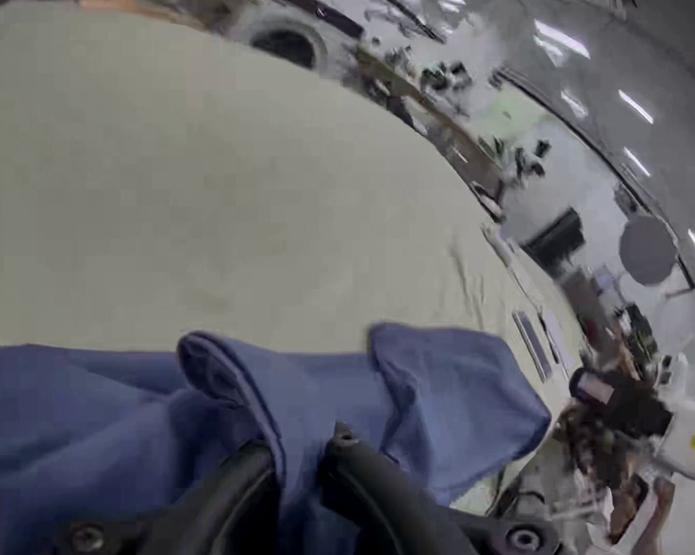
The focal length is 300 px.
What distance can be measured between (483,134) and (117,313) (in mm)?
5732

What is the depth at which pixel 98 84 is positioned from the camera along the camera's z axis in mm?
200

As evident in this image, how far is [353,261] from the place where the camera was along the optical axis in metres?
0.290

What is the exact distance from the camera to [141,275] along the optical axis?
0.468ft

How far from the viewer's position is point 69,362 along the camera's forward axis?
0.294 ft

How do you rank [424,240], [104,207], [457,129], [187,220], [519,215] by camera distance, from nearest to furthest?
[104,207] < [187,220] < [424,240] < [457,129] < [519,215]

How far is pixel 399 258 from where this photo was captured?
358 millimetres

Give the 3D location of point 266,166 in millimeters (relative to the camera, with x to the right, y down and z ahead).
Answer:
(-83, -119, 293)

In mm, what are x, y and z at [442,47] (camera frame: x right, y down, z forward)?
(2339, -5160, 5242)

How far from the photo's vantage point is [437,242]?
0.474m

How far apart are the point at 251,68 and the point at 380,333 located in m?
0.610

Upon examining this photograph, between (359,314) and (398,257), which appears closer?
(359,314)

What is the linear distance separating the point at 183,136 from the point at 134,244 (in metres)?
0.150

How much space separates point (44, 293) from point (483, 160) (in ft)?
8.701

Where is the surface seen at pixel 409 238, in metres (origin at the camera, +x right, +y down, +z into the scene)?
(0.088, -0.055, 0.412)

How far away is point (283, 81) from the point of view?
56.7 cm

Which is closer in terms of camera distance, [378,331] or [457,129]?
[378,331]

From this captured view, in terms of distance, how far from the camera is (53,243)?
11.1 centimetres

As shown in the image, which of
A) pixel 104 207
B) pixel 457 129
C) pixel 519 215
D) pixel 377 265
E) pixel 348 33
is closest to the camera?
pixel 104 207

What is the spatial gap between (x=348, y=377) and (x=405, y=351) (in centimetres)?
9.0

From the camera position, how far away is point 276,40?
3.560 feet

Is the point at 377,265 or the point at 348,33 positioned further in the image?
the point at 348,33

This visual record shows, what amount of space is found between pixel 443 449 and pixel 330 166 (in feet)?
1.177
